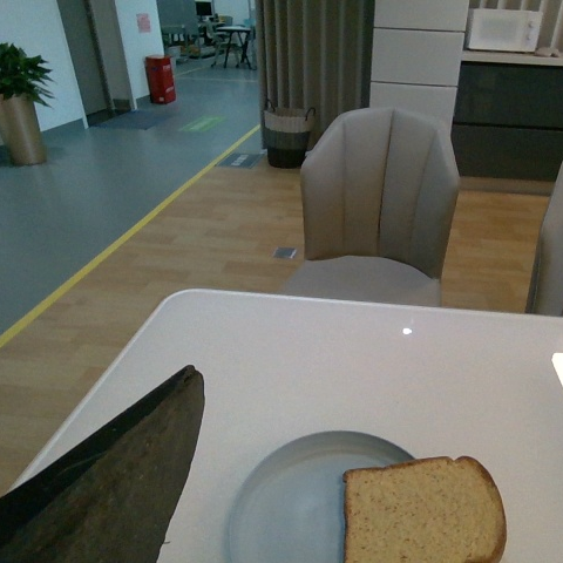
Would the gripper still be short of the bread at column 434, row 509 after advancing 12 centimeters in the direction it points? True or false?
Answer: True
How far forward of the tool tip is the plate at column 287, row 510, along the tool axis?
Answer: About 8.0 inches
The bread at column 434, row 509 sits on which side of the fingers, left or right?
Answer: Right
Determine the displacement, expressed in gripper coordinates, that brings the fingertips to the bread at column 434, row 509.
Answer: 2.6 inches to the right, 12.3 inches down and 7.3 inches forward
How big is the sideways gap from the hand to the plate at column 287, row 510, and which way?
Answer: 2.7 inches to the left
